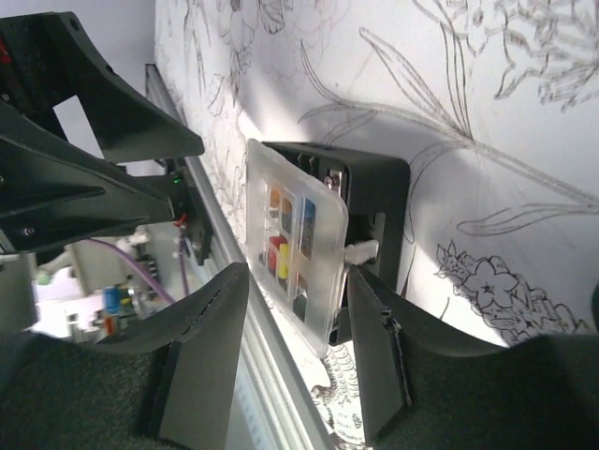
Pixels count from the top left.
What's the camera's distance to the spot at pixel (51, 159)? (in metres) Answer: 0.175 m.
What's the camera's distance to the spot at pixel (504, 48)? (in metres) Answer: 0.117 m.
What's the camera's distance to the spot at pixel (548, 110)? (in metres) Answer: 0.109 m.
